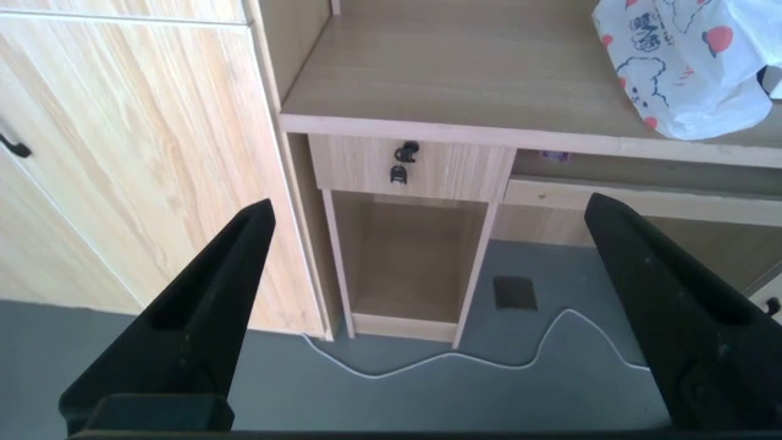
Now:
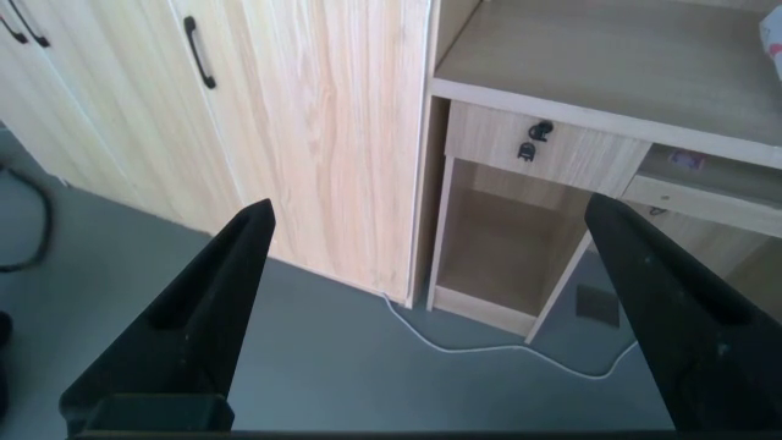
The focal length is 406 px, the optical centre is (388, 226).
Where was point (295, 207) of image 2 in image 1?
[174, 266]
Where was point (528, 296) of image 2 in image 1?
[445, 303]
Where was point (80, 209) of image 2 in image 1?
out of view
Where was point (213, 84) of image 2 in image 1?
[26, 152]
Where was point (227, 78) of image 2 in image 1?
[42, 143]
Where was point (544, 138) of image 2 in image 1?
[412, 159]
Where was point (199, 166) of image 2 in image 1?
[47, 242]
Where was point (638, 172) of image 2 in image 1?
[511, 177]
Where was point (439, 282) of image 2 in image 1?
[354, 310]
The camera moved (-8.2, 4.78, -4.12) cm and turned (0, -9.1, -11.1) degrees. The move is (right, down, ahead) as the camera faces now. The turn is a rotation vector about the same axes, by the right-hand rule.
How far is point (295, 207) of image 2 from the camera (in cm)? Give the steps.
Same point in image 1: (174, 266)
Lens distortion: small
Without the rotation = (174, 266) rotated by (0, 9.1, 11.1) degrees = (247, 230)
Parallax in x = 247 - 295 = -48 px
Pixels from centre = 247 - 388 = -141 px
Depth = (focal length * move right - pixels from centre * move ahead) / parallax = (406 * (-8.2) - (-141) * (-4.12)) / (-48) = (-3329.2 - 580.92) / (-48) = -3910.12 / (-48) = 81.5 cm
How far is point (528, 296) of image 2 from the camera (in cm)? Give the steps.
Same point in image 1: (445, 303)
Lens distortion: small
Without the rotation = (445, 303) rotated by (0, 9.1, 11.1) degrees = (496, 322)
Parallax in x = 496 - 528 = -32 px
Pixels from centre = 496 - 388 = 108 px
Depth = (focal length * move right - pixels from centre * move ahead) / parallax = (406 * (-8.2) - 108 * (-4.12)) / (-32) = (-3329.2 - (-444.96)) / (-32) = -2884.24 / (-32) = 90.1 cm
